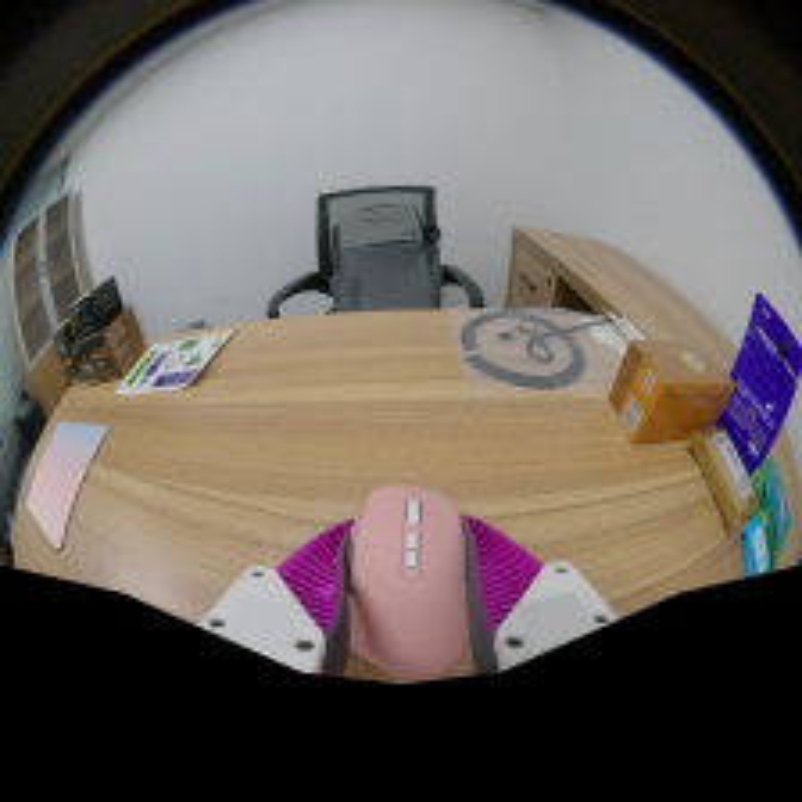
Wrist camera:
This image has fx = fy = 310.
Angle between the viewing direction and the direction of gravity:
48 deg
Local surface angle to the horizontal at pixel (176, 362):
1 deg
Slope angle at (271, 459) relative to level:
0 deg
